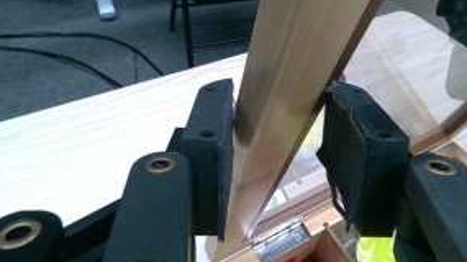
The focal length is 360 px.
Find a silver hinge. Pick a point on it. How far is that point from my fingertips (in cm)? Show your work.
Where the fingertips would meet: at (283, 113), depth ~ 11.2 cm
Silver hinge: at (287, 236), depth ~ 23.4 cm
Ahead = object depth - fingertip depth = 23.4 - 11.2 = 12.2 cm
Right of the fingertips ~ 1.5 cm
Down from the fingertips ~ 8.9 cm
Straight-line distance = sqrt(ahead**2 + right**2 + down**2) = sqrt(12.2**2 + 1.5**2 + 8.9**2) = 15.2 cm
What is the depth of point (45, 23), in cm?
156.9
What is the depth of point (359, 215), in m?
0.081
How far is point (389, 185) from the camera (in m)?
0.077
